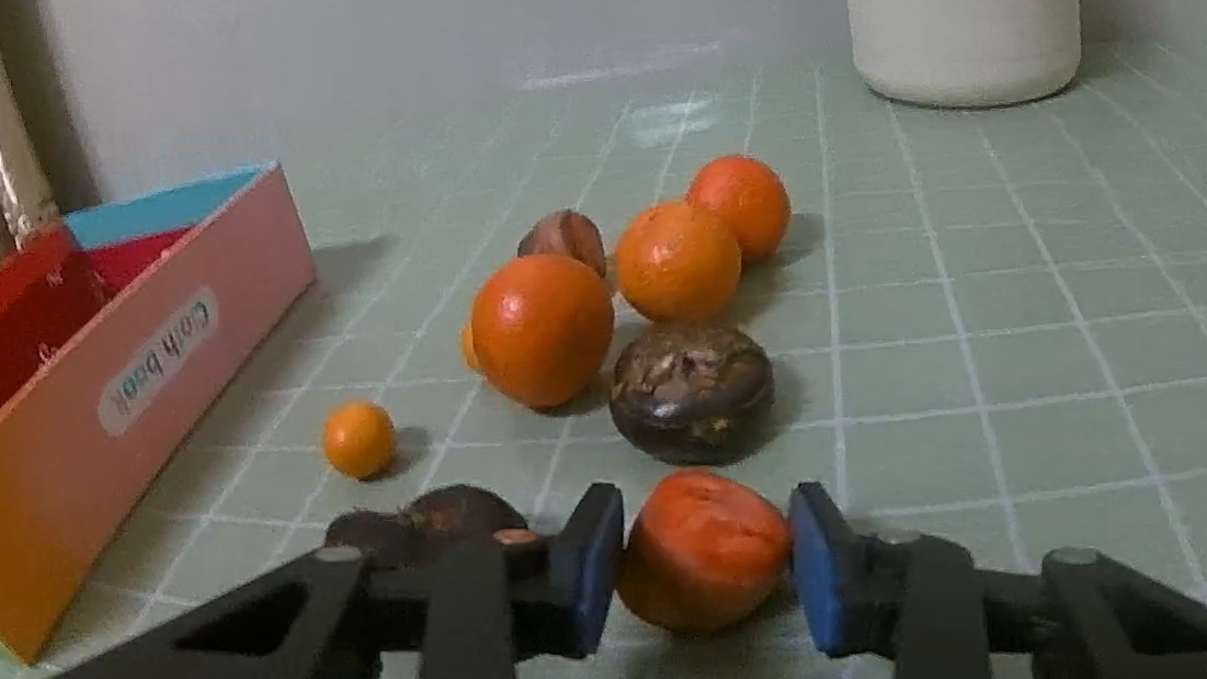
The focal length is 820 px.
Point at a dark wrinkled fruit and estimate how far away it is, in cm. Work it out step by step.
Position in the image: (691, 394)
Edges: (610, 393), (773, 393)
Apparent size = 773 - 610 = 163 px
True size: about 4.0 cm
Distance = focal length * true size / apparent size = 820 * 4.0 / 163 = 20.1 cm
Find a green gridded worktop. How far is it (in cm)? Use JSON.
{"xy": [1166, 332], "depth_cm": 20.8}
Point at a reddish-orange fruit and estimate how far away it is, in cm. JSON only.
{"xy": [704, 547], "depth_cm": 12.9}
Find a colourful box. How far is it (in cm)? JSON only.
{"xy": [67, 398], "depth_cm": 19.3}
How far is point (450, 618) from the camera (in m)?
0.075
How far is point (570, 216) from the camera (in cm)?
28.0
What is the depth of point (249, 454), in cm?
23.6
